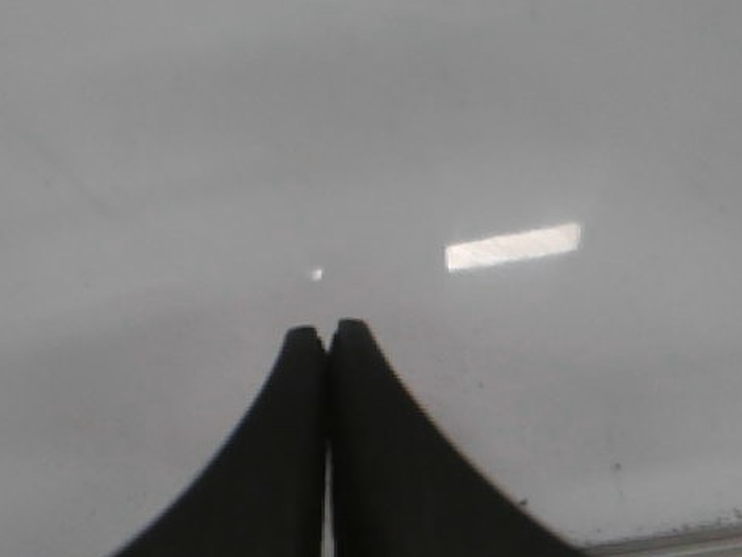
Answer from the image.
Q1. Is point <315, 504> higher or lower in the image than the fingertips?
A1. lower

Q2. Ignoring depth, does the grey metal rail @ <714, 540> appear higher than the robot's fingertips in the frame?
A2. no

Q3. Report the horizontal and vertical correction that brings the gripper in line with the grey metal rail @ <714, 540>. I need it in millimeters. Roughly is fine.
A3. 90 to the right, 72 down

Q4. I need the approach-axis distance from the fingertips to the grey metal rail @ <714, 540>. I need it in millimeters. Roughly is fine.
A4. 38

